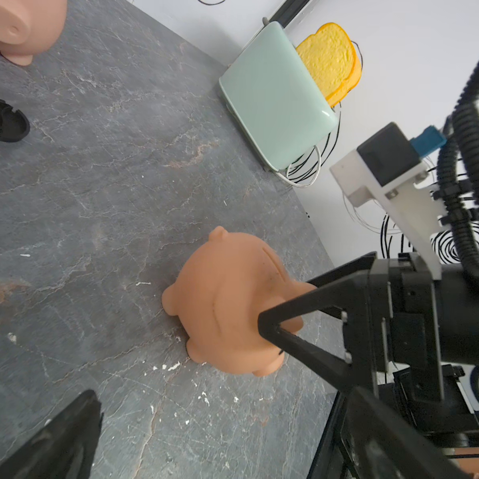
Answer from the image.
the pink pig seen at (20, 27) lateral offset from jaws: 15 centimeters to the left
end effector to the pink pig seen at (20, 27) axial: 18 centimeters
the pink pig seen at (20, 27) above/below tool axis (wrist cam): 13 centimeters up
